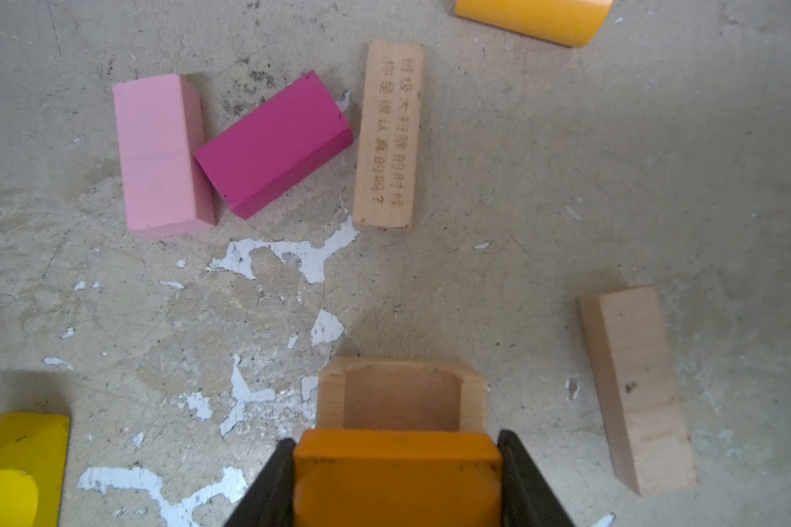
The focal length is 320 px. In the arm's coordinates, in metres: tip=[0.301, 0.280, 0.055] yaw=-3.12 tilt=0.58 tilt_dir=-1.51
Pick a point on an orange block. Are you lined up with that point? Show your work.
Orange block: at (395, 494)
Where the gripper would land: (383, 458)
Offset right in the image ≈ 0.003 m
Offset up in the image ≈ -0.003 m
Image right, in the arm's axes = (cos(yaw), sin(yaw)) = (cos(-3.12), sin(-3.12)) = (-1.000, -0.022)
Image up, in the arm's axes = (-sin(yaw), cos(yaw)) = (0.022, -1.000)
Move = offset right × image right + offset up × image up = 0.003 × (-1.000, -0.022) + (-0.003) × (0.022, -1.000) = (-0.003, 0.003) m
Target = tip + move = (0.301, 0.280) + (-0.003, 0.003) = (0.298, 0.283) m
Length of the move = √((-0.003)² + 0.003²) = 0.004 m
Lined up (within 0.02 m)? 0.004 < 0.02, so yes
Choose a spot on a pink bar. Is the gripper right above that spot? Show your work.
Pink bar: at (156, 103)
Where the gripper would land: (383, 458)
Offset right in the image ≈ -0.095 m
Offset up in the image ≈ 0.123 m
Image right, in the arm's axes = (cos(yaw), sin(yaw)) = (cos(-3.12), sin(-3.12)) = (-1.000, -0.022)
Image up, in the arm's axes = (-sin(yaw), cos(yaw)) = (0.022, -1.000)
Move = offset right × image right + offset up × image up = -0.095 × (-1.000, -0.022) + 0.123 × (0.022, -1.000) = (0.098, -0.121) m
Target = tip + move = (0.301, 0.280) + (0.098, -0.121) = (0.399, 0.159) m
Length of the move = √(0.098² + (-0.121)²) = 0.156 m
Lined up (within 0.02 m)? 0.156 ≥ 0.02, so no
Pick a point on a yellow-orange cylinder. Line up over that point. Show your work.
Yellow-orange cylinder: at (566, 22)
Where the gripper would land: (383, 458)
Offset right in the image ≈ 0.077 m
Offset up in the image ≈ 0.154 m
Image right, in the arm's axes = (cos(yaw), sin(yaw)) = (cos(-3.12), sin(-3.12)) = (-1.000, -0.022)
Image up, in the arm's axes = (-sin(yaw), cos(yaw)) = (0.022, -1.000)
Move = offset right × image right + offset up × image up = 0.077 × (-1.000, -0.022) + 0.154 × (0.022, -1.000) = (-0.074, -0.156) m
Target = tip + move = (0.301, 0.280) + (-0.074, -0.156) = (0.227, 0.124) m
Length of the move = √((-0.074)² + (-0.156)²) = 0.173 m
Already lined up (within 0.02 m)? 0.173 ≥ 0.02, so no
